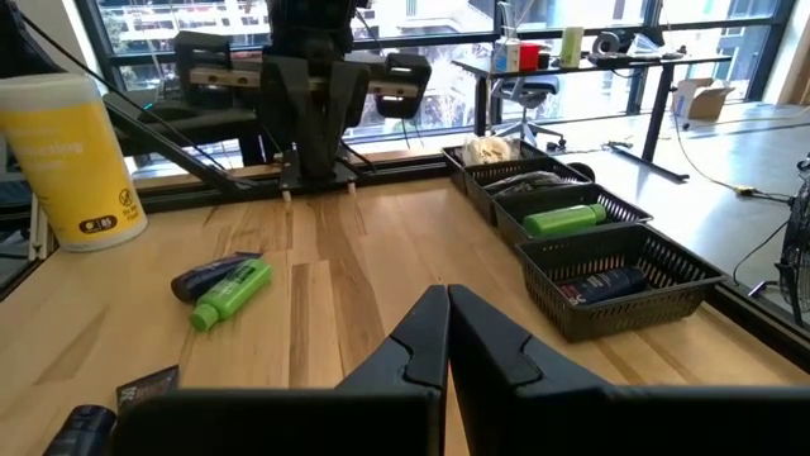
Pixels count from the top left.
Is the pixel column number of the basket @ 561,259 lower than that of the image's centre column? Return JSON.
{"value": "no"}
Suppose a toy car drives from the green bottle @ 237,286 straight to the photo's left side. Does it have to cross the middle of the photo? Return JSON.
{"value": "no"}
